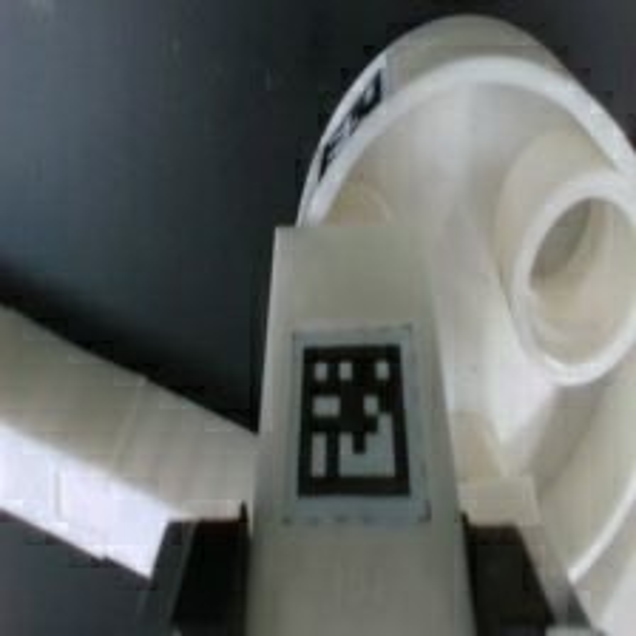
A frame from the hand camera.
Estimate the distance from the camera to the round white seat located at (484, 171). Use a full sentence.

From the lens, the round white seat located at (484, 171) is about 12.8 cm away.

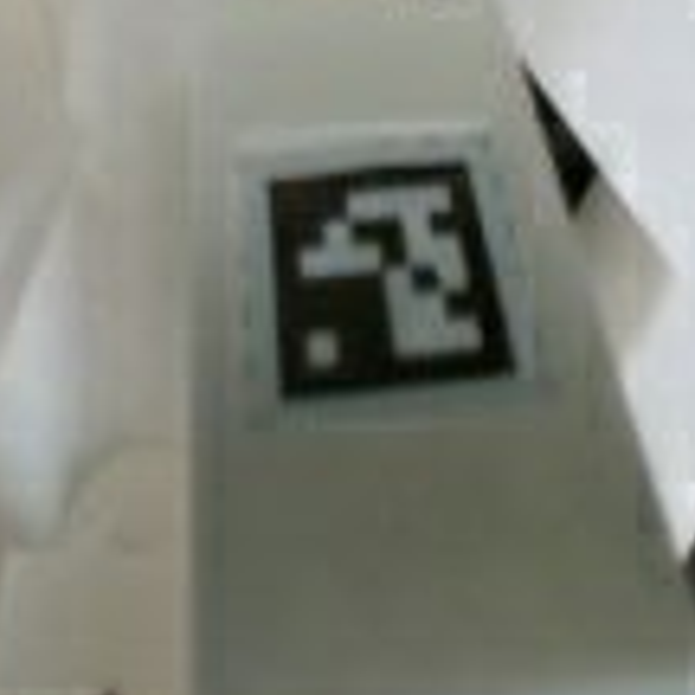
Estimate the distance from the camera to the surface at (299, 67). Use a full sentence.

From the lens, the surface at (299, 67) is about 10.8 cm away.

